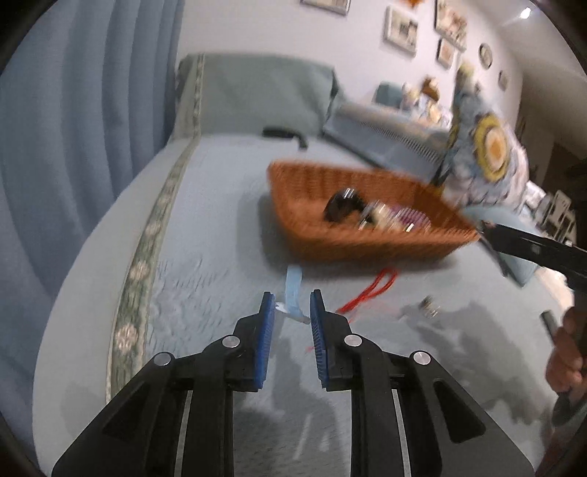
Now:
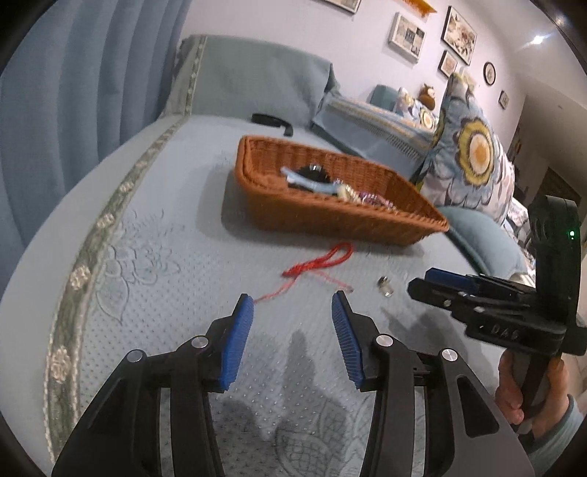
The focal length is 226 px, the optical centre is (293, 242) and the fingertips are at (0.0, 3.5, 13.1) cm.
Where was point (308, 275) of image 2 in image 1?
[358, 307]
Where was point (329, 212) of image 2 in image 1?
[371, 244]
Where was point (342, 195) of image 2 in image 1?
[377, 222]
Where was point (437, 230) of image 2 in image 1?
[468, 241]
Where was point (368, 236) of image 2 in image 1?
[405, 256]
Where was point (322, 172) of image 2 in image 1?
[354, 197]
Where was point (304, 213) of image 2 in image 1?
[347, 248]
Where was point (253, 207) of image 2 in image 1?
[297, 247]
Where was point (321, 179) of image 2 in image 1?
[355, 206]
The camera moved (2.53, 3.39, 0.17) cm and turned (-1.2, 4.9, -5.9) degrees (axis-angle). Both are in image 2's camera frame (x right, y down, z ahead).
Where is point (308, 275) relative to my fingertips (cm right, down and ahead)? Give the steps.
In image 1: (358, 307)
Lens distortion: too large to triangulate
Depth by eye ≈ 21.1 cm
Right of the camera = (x − centre x) × depth ÷ focal length = (308 − 293) × 21.1 ÷ 226 = 1.4 cm
Down from the camera = (y − centre y) × depth ÷ focal length = (275 − 242) × 21.1 ÷ 226 = 3.1 cm
Offset = (right, down, depth) − fingertips = (1.4, 3.1, 21.1) − (0.0, 3.5, 13.1) = (1.4, -0.4, 8.0) cm
Between the fingers? no
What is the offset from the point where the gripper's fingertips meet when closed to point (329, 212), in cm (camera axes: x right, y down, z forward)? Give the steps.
In image 1: (371, 244)
Lens distortion: small
With the camera's turn undone = (371, 244) rotated by (1.2, -4.9, 5.9) degrees = (350, 246)
Disparity in y = 246 − 212 = 34 px
Pixels from centre = 246 − 242 = 4 px
Depth = (focal length × move down − pixels from centre × move ahead) ÷ disparity = (226 × 3.39 − 4 × 0.17) ÷ 34 = (766.14 − 0.68) ÷ 34 = 765.46 ÷ 34 = 22.5 cm
Right of the camera = (x − centre x) × depth ÷ focal length = (329 − 293) × 22.5 ÷ 226 = 3.6 cm
Down from the camera = (y − centre y) × depth ÷ focal length = (212 − 242) × 22.5 ÷ 226 = -3.0 cm
Offset = (right, down, depth) − fingertips = (3.6, -3.0, 22.5) − (0.0, 3.5, 13.1) = (3.6, -6.5, 9.4) cm
Between the fingers? no
